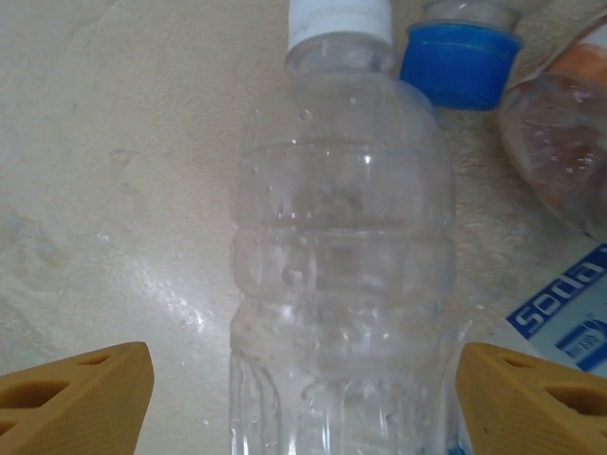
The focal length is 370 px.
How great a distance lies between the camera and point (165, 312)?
0.16 metres

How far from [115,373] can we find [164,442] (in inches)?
4.62

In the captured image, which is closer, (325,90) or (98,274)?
(325,90)

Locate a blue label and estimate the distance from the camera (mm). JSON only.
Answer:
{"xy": [560, 318], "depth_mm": 112}

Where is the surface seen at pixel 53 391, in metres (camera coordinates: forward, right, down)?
(0.072, -0.048, 0.032)

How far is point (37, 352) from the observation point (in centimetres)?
17.2

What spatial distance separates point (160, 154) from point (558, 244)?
6.09 inches

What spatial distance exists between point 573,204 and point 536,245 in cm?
3.3

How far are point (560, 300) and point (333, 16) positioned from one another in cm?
11.2

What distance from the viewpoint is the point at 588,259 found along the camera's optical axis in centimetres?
12.5

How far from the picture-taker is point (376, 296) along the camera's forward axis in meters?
0.11

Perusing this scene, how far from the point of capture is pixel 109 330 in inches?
6.51

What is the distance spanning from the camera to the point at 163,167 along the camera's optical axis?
15.0 centimetres

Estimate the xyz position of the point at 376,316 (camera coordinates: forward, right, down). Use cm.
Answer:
(10.9, 2.2, 2.6)

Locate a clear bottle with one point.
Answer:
(341,256)

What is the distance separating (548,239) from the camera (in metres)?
0.14

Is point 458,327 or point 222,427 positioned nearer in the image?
point 458,327

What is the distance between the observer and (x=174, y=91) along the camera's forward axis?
0.476 feet

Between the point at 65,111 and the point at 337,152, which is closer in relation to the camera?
the point at 337,152
